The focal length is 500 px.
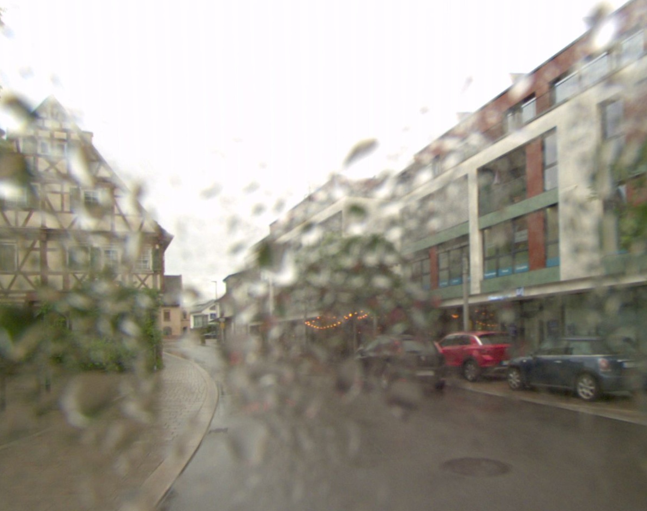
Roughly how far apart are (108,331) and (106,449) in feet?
55.4

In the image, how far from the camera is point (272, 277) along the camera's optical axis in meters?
43.8

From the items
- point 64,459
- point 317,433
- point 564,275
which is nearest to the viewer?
point 64,459

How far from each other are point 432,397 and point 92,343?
1675 cm

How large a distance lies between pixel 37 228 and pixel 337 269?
1491cm

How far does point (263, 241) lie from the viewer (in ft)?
156

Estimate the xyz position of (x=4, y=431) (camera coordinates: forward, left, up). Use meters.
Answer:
(8.70, 5.53, -3.09)

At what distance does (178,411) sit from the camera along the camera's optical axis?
1073cm

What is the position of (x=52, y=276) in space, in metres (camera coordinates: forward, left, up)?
(25.75, 13.25, -1.17)

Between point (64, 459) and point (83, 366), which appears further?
point (83, 366)

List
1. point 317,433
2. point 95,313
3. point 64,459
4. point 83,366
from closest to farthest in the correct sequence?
point 64,459 → point 317,433 → point 83,366 → point 95,313

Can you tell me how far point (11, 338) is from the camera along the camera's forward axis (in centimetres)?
2191

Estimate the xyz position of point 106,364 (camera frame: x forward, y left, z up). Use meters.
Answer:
(19.57, 8.37, -4.29)

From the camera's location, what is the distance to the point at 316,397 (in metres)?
12.3

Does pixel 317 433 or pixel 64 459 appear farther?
pixel 317 433

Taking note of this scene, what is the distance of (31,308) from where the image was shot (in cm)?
2546

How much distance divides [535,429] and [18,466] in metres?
7.68

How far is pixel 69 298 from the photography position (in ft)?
84.5

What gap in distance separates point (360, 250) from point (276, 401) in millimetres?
13012

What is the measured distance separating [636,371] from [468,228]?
14726 millimetres

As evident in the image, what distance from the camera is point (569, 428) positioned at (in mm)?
7837

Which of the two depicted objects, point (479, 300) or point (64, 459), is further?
point (479, 300)

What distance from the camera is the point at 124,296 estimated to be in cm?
2534
